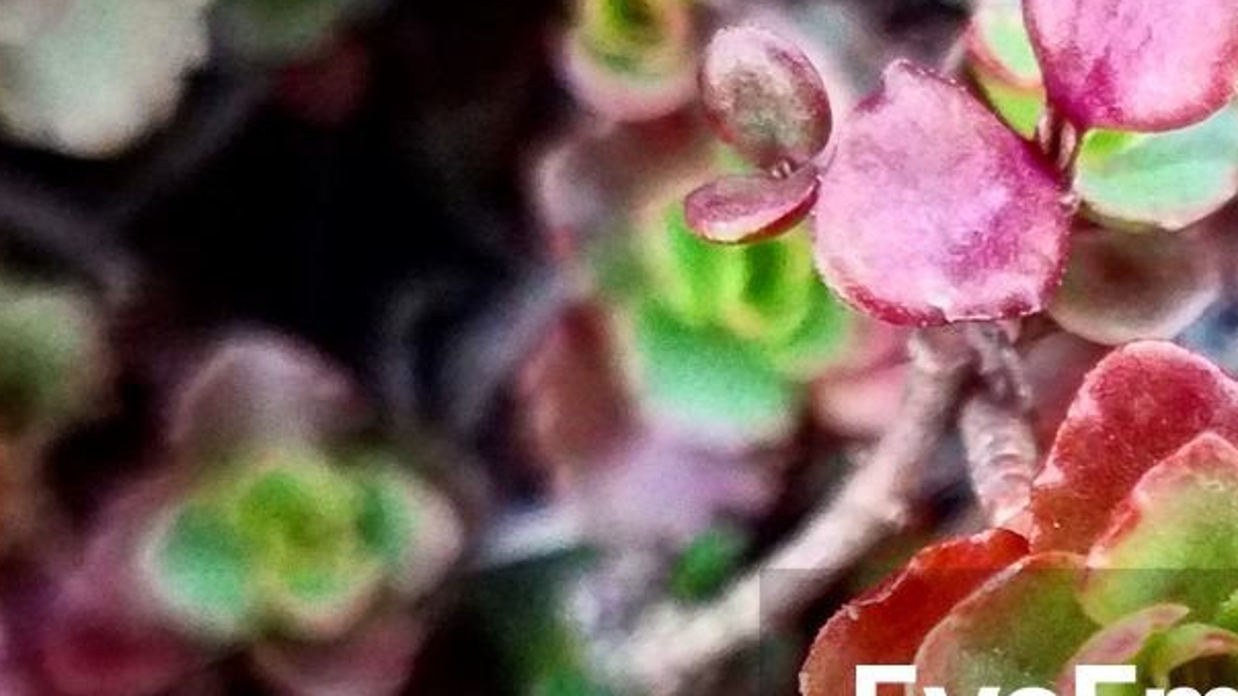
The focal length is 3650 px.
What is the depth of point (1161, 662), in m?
0.17
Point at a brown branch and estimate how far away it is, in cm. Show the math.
Pixel: (807, 549)
Edges: (639, 692), (968, 382)
Size in pixels = sqrt((968 - 639)**2 + (692 - 382)**2) = 452 px
Physical size ~ 2.5 cm
Distance = focal length * physical size / size in pixels = 3650 * 2.5 / 452 = 20.2 cm
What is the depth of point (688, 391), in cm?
21.5
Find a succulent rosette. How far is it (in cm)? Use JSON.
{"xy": [1163, 608], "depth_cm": 16.1}
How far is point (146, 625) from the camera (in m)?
0.22
